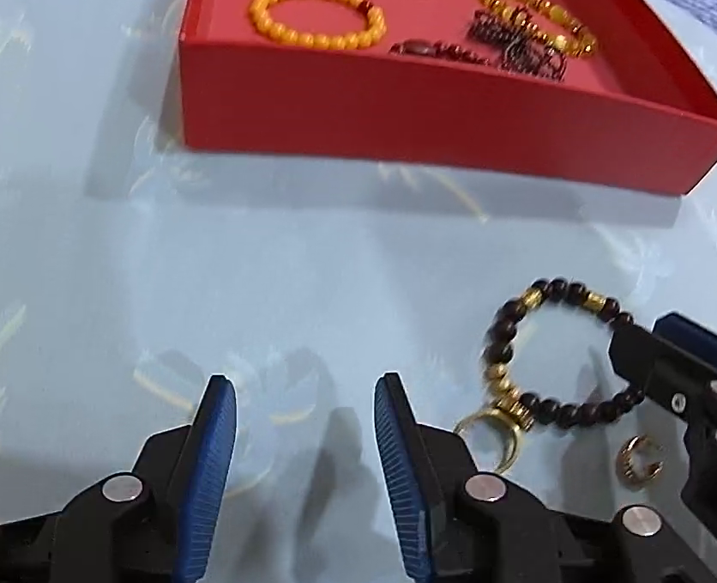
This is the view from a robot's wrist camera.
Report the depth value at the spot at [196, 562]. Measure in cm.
7.5 cm or so.
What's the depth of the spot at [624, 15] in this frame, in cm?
Its depth is about 25.6 cm.
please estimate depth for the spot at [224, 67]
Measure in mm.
Estimated at 144 mm.
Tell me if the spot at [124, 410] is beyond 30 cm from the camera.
no
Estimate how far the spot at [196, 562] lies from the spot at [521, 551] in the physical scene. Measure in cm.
Around 5.0 cm.
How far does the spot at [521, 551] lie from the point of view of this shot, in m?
I'd say 0.067 m.
